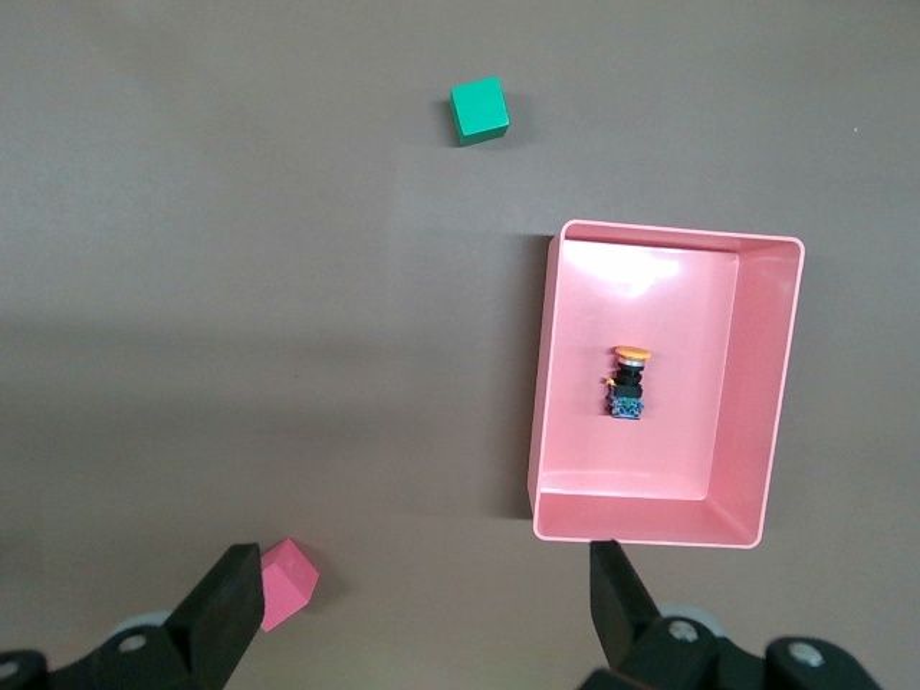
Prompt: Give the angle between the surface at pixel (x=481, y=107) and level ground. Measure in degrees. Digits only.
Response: 3

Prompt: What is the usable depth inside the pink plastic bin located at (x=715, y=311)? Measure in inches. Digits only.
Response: 3

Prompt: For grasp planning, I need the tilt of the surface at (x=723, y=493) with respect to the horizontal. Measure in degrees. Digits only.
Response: 80

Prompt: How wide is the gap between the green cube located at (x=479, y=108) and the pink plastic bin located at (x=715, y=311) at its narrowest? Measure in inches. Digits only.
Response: 5

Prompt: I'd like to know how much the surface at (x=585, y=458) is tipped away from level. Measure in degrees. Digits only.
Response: 0

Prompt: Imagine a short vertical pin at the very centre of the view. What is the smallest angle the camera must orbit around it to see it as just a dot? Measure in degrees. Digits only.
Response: 8

